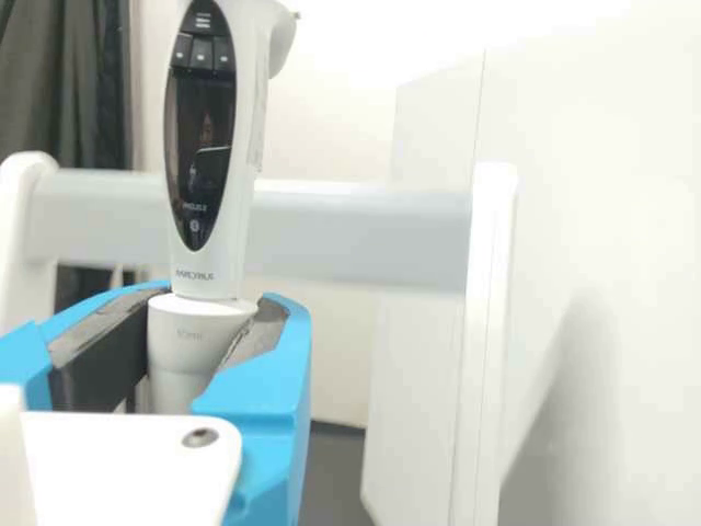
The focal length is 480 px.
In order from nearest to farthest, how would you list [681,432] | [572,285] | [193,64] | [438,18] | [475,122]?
1. [193,64]
2. [681,432]
3. [572,285]
4. [475,122]
5. [438,18]

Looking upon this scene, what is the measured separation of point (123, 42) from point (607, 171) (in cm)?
118.3

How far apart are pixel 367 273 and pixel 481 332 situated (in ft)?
0.201

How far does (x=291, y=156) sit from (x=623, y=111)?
919 mm

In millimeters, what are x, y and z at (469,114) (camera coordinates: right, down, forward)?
(85, -110, 356)

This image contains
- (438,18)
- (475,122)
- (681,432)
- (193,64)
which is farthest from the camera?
(438,18)

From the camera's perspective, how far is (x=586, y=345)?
0.257m

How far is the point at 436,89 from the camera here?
401 mm

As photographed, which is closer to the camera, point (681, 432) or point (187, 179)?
point (187, 179)

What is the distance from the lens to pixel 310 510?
574 mm

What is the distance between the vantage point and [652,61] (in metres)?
0.222

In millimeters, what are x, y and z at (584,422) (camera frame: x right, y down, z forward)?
(123, 86, 258)

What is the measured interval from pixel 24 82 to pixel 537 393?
1.286 meters

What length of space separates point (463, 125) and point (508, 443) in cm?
22.8

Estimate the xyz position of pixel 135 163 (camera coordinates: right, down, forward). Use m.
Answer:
(-0.531, -0.239, 1.163)

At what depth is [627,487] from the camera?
0.769ft

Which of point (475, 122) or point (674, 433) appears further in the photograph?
point (475, 122)

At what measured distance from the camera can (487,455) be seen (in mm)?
211

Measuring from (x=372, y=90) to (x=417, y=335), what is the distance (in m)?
0.746

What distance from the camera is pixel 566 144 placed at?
0.269 metres

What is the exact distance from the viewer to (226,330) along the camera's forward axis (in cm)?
11.5

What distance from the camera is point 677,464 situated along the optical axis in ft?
0.691

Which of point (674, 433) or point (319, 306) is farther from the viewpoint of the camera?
point (319, 306)
